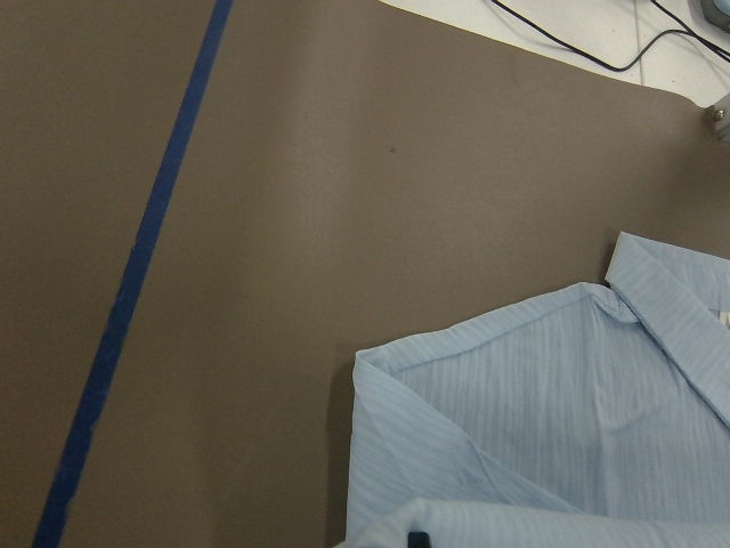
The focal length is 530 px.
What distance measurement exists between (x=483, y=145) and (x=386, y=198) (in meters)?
0.082

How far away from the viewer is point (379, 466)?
25.1cm

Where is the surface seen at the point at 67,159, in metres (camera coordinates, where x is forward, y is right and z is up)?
(0.269, -0.151, 0.060)

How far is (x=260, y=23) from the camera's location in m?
0.332

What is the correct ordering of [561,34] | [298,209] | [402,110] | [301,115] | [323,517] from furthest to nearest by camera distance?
1. [561,34]
2. [402,110]
3. [301,115]
4. [298,209]
5. [323,517]

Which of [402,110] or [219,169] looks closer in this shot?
[219,169]

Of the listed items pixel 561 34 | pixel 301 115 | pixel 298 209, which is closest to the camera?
pixel 298 209

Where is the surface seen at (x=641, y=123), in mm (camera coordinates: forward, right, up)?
(390, 203, 113)

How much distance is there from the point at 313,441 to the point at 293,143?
0.545 ft

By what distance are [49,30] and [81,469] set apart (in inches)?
9.26

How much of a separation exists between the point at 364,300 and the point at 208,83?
0.509 feet

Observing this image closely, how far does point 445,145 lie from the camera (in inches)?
13.24

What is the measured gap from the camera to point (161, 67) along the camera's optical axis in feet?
0.992

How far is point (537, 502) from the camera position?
268mm

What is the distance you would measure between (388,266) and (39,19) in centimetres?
23.8

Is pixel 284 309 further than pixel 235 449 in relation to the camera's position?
Yes

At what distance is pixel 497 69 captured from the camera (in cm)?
37.2

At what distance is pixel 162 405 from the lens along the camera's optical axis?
0.241 metres

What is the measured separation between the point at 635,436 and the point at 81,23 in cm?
39.0

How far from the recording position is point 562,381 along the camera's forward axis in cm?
29.8

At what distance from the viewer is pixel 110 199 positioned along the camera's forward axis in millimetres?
268

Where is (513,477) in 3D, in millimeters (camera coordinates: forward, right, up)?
(270, 76, -102)

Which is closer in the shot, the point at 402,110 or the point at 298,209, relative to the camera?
the point at 298,209
